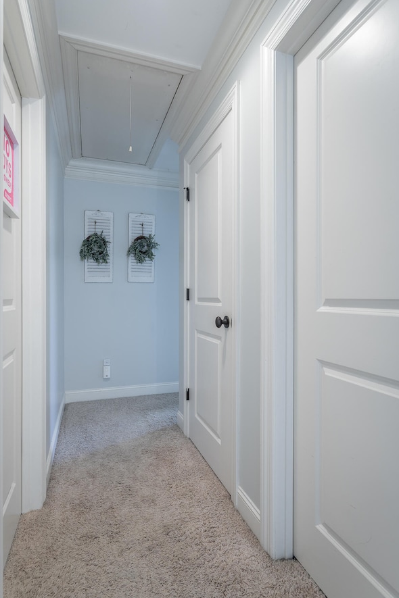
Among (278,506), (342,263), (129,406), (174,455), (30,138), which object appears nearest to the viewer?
(342,263)

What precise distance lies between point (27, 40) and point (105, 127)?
135 centimetres

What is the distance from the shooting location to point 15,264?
4.84ft

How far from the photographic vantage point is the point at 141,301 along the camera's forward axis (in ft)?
11.2

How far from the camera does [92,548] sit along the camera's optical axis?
1.33 metres

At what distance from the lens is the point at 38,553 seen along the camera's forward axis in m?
1.30

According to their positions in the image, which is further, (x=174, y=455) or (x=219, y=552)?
(x=174, y=455)

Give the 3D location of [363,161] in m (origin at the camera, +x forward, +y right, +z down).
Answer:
(0.97, 0.47, -0.40)

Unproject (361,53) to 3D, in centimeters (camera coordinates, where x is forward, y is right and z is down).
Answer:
(96, 47, -71)

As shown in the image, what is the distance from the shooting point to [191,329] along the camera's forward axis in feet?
7.58

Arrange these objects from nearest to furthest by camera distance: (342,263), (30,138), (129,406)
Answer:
(342,263) < (30,138) < (129,406)

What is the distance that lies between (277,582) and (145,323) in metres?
2.52

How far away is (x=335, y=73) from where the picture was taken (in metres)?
1.06

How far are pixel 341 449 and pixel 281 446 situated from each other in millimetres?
264

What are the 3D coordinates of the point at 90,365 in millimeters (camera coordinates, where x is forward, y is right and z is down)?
(3231, -1063, 644)

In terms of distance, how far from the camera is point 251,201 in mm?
1444

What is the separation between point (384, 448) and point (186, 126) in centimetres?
222

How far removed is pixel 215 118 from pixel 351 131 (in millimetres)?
1043

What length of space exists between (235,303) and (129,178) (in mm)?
2299

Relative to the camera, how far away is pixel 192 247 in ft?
7.49

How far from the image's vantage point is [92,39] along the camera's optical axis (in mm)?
1651

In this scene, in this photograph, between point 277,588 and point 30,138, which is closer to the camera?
point 277,588
